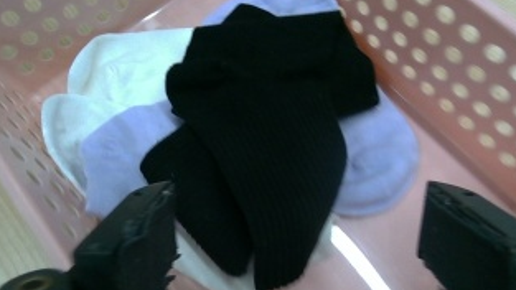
Is the strip of image to the left of the pink perforated plastic basket @ <510, 114> wider than the strip to its right? -> yes
To group a napkin with the pink perforated plastic basket @ <510, 114>, which side of the photo, right or left, should it be placed on? -> right
